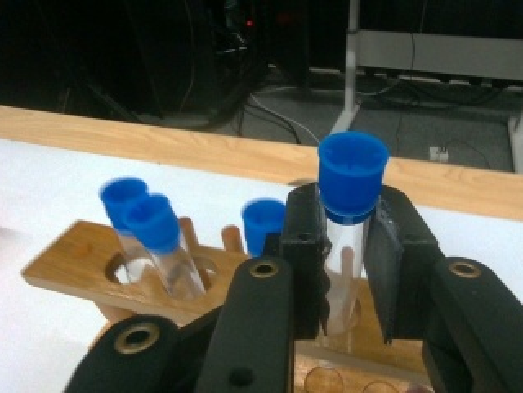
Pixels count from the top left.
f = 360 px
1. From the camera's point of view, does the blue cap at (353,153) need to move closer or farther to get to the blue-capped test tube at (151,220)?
farther
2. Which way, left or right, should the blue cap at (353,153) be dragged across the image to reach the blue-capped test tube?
left
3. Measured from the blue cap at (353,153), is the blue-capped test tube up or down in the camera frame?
down
